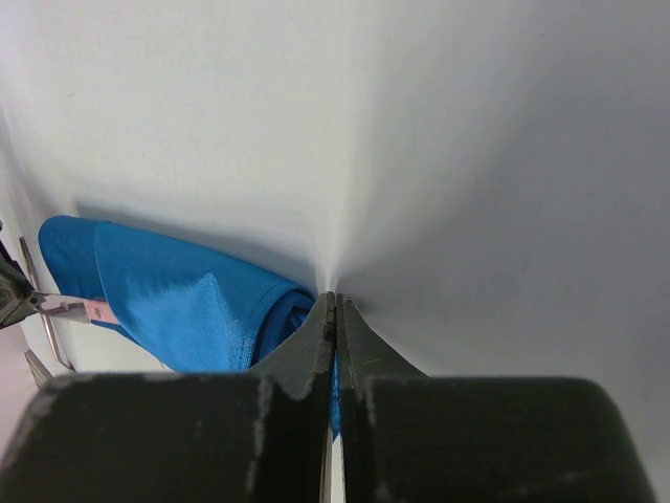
Who's closer to the camera, the spot at [82, 189] or the spot at [508, 132]? Answer in JSON.
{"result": "spot at [508, 132]"}
Depth-wise, which is further back, the spot at [405, 319] or the spot at [214, 255]? Answer in JSON.
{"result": "spot at [214, 255]"}
Checking: how far is the spot at [97, 337] from my camera right now, in cm? Answer in JSON.
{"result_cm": 39}
Determine whether the spot at [577, 232] is positioned farther from the camera than the spot at [460, 333]. Answer in JSON.
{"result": false}
The spot at [508, 132] and the spot at [97, 337]: distance, in cm? Answer in JSON.
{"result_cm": 41}
How far is the spot at [405, 319] to the spot at [460, 333], in cm? Answer in JSON.
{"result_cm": 2}
